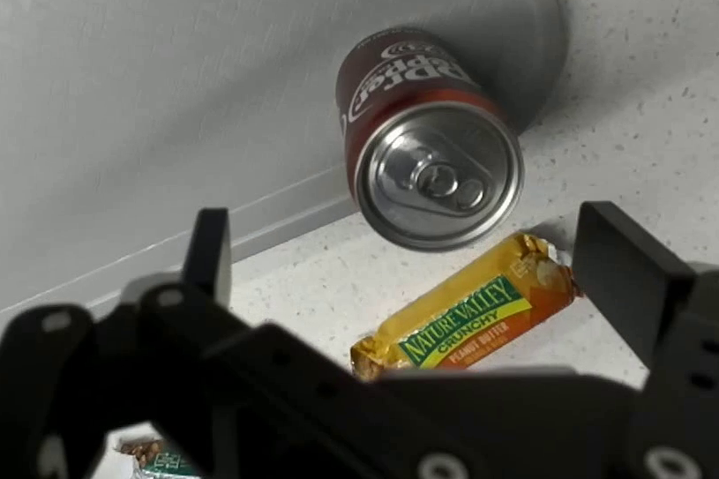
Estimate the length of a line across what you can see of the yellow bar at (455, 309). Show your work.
Actual size ≈ 4.3 cm
Edges: (439, 284), (485, 356)
Size in the image = √((485 − 439)² + (356 − 284)²) = 85 px
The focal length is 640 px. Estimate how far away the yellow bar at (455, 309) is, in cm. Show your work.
Depth = focal length × actual size / size in the image = 640 × 4.3 / 85 = 32.4 cm
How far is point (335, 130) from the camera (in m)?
0.31
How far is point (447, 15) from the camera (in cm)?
28.8
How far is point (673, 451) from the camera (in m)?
0.07
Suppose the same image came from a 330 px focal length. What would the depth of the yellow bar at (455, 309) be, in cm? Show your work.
Depth = focal length × actual size / size in the image = 330 × 4.3 / 85 = 16.7 cm
